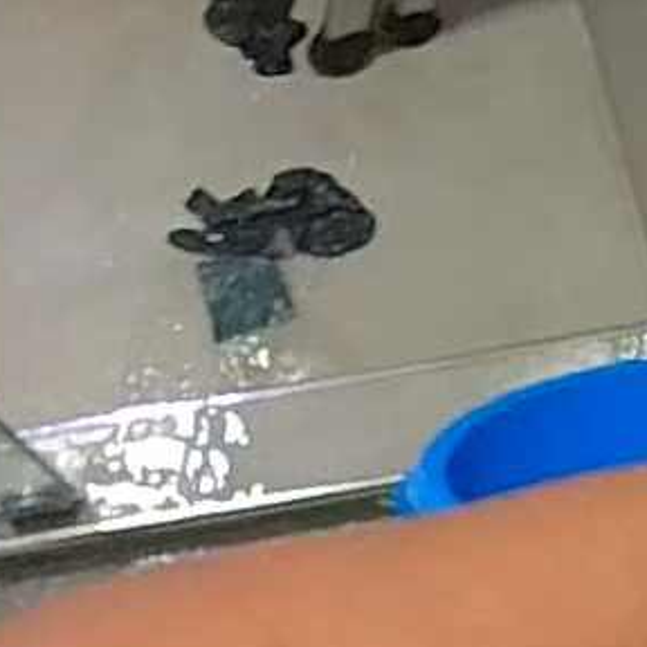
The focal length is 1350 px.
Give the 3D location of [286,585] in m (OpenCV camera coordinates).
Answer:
(-0.006, 0.044, 0.225)

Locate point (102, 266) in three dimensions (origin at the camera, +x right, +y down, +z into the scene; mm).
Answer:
(-201, -52, 1217)

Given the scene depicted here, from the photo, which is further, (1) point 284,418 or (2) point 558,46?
(2) point 558,46

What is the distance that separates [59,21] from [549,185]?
48.8 cm

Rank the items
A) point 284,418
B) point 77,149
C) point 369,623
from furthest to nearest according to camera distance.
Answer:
point 77,149
point 284,418
point 369,623

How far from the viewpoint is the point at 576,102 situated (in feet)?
4.024

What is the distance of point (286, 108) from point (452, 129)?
0.514 feet

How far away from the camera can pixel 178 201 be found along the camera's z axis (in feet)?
3.994

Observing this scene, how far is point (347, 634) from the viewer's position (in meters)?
0.222

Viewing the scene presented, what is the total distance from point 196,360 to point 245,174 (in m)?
0.182

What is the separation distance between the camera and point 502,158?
4.071 ft

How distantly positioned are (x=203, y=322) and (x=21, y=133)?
0.245 metres

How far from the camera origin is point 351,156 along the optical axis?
1261 mm

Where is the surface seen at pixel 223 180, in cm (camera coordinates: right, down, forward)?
(-9.2, -13.1, 123.1)

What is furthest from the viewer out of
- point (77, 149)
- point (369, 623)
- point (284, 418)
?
point (77, 149)

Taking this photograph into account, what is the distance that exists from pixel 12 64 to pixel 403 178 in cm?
37.8

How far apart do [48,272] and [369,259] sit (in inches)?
11.70

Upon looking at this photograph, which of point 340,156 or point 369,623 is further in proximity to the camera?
point 340,156

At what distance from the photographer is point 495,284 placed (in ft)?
4.051

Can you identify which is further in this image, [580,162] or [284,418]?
[580,162]

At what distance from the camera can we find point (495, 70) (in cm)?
124.4

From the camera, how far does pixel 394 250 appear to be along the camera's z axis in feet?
4.115

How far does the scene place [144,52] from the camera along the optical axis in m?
1.255
